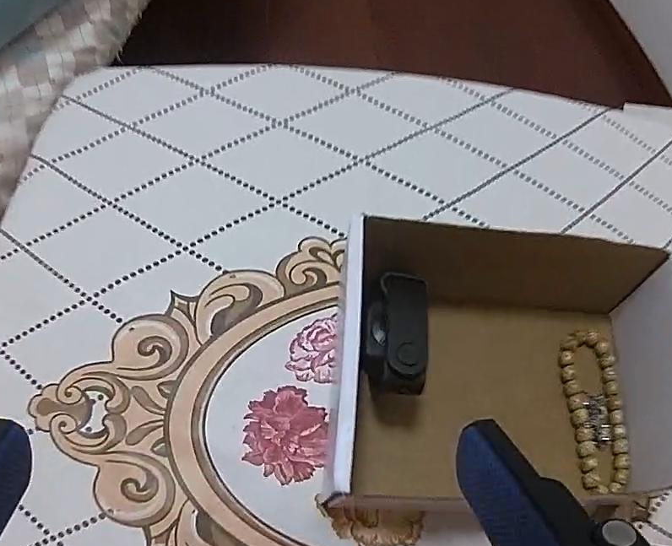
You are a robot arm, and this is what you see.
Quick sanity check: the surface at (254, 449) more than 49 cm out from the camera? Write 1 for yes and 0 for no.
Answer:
0
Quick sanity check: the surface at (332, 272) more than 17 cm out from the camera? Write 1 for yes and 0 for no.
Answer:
1
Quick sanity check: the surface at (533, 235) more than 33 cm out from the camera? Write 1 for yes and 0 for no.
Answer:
0
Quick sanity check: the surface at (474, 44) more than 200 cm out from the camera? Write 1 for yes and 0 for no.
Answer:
0
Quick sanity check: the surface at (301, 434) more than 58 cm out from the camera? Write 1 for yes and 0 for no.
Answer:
0
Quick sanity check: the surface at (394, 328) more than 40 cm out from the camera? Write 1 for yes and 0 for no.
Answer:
0
